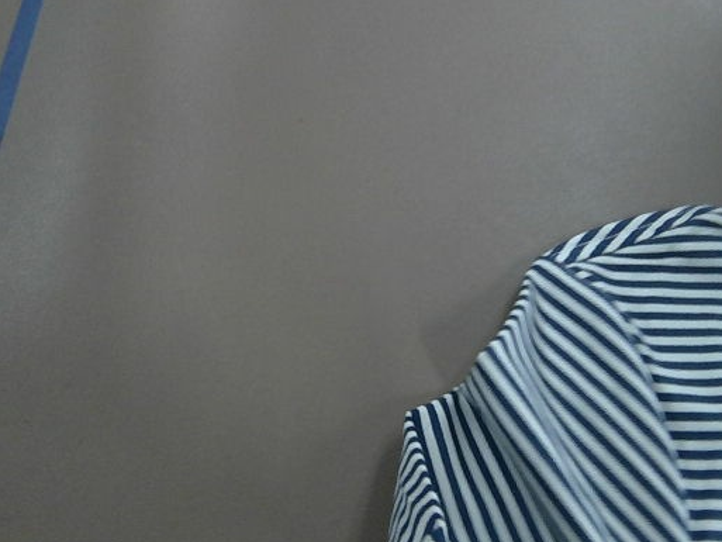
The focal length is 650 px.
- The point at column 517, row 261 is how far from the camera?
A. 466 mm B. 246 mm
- B
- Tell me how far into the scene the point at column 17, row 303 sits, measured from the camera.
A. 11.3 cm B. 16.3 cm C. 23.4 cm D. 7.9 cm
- C
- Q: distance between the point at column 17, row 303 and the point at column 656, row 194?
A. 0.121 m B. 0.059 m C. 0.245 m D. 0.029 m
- C
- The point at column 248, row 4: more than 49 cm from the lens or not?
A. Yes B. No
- B
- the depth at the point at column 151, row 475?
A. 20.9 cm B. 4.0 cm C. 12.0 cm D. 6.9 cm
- A
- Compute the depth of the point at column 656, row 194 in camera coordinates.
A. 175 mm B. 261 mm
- B
